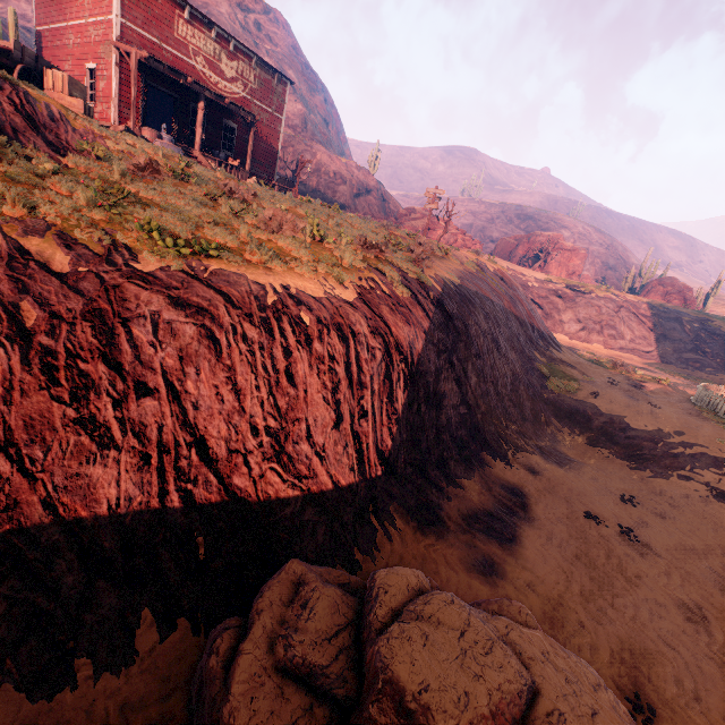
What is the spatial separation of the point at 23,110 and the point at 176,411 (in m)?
9.70

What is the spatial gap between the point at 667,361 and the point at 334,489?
121ft

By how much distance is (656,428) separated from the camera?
1492cm

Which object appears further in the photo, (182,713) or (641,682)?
(641,682)

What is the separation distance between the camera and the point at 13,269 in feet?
17.5

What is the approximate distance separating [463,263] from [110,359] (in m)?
18.0

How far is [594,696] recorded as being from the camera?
4.13m

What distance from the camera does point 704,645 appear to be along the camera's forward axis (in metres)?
7.05

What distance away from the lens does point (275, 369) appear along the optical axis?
6848mm

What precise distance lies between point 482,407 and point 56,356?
11409 mm

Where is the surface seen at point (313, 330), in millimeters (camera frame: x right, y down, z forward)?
(-1013, -664, 7453)

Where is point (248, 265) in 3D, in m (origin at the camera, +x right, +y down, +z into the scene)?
(-2.51, -2.14, 8.00)

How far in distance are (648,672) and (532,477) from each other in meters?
5.69

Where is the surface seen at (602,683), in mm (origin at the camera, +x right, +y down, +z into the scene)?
(2871, 3848, 4344)

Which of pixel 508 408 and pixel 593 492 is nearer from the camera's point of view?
pixel 593 492

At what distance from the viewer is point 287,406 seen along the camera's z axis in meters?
6.88

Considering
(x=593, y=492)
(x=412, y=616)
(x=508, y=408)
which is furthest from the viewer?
(x=508, y=408)

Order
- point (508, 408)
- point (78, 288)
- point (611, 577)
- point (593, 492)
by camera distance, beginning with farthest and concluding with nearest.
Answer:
1. point (508, 408)
2. point (593, 492)
3. point (611, 577)
4. point (78, 288)

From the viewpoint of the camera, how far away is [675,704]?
5848 millimetres

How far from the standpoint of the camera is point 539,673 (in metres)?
4.07

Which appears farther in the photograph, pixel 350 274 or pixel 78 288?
pixel 350 274

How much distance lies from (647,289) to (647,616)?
46.2 meters

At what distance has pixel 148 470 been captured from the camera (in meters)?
5.45
